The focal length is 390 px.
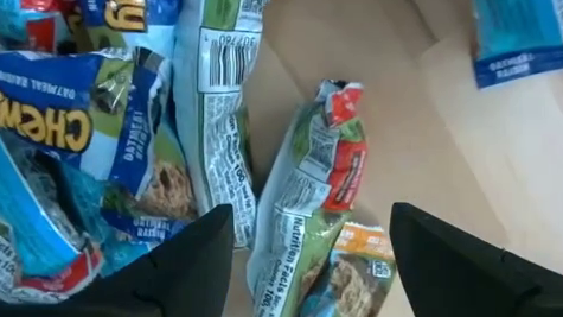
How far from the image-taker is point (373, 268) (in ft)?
0.539

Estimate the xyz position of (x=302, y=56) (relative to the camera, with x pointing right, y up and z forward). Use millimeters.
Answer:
(9, 41, 157)

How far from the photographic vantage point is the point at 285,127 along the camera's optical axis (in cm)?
16.5

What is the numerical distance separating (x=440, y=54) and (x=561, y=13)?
0.042m

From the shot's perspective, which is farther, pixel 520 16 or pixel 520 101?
pixel 520 101

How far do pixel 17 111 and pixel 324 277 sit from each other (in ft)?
0.400

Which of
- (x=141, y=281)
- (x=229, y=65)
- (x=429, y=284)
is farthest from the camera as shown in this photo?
(x=229, y=65)

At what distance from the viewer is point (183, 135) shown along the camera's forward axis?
0.424 feet

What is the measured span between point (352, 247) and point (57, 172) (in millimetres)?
119

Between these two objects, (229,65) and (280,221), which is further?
(280,221)

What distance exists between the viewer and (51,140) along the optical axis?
105mm

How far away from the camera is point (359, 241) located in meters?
0.162

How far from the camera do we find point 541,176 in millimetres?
169

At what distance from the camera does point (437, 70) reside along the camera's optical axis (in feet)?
0.518

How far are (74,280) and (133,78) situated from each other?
9.1 centimetres

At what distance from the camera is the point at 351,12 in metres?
0.152

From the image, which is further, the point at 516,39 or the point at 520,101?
the point at 520,101

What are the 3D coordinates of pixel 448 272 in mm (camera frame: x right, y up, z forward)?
(34, -23, 78)

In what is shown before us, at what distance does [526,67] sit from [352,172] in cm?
7.8

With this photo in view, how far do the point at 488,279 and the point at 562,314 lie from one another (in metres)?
0.014

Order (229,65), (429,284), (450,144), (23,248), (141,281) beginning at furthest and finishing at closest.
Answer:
1. (450,144)
2. (23,248)
3. (229,65)
4. (429,284)
5. (141,281)

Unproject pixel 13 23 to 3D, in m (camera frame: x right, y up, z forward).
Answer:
(-0.080, 0.040, 0.115)

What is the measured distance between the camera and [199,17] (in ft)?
0.374
